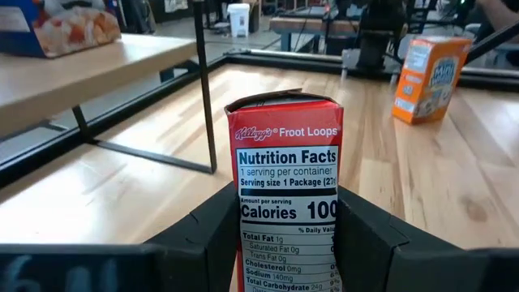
1. The red box at (285, 122) or the orange box at (436, 53), which one's closer?
1) the orange box 2) the red box
2) the red box
2. How wide does the orange box at (436, 53) measure?
1) 3 inches 2) 2 inches
1) 3 inches
3. How far from the orange box at (436, 53) is the blue box at (51, 28)?
1) 28 inches 2) 17 inches
2) 17 inches
